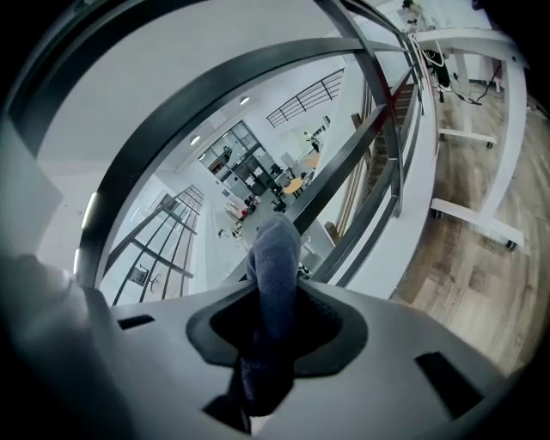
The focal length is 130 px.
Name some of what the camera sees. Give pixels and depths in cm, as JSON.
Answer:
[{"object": "cloth", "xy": [274, 266], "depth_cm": 10.0}]

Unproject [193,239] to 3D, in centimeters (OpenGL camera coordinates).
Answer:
(-165.6, -46.5, -235.1)

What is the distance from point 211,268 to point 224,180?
7.240 meters

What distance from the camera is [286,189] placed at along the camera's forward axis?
19.499 feet

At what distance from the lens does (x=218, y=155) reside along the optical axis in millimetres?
7173

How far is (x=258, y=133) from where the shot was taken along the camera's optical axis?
23.456 feet

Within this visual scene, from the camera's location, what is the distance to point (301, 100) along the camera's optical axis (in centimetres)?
465.0

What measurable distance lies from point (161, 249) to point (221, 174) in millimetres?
7146

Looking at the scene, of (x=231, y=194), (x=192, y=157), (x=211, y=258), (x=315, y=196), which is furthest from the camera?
(x=231, y=194)

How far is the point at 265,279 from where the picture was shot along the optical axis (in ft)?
0.323

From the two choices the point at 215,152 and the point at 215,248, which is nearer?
the point at 215,248

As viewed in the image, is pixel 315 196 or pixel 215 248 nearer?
pixel 315 196

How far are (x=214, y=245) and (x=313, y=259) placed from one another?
2.856 m

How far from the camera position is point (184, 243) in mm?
1947

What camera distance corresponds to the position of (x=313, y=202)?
22.1cm

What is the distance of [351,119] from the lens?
223.8 cm

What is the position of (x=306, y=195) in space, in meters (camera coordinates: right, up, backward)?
(0.056, 0.038, -0.232)

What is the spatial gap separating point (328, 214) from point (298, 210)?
2.648m
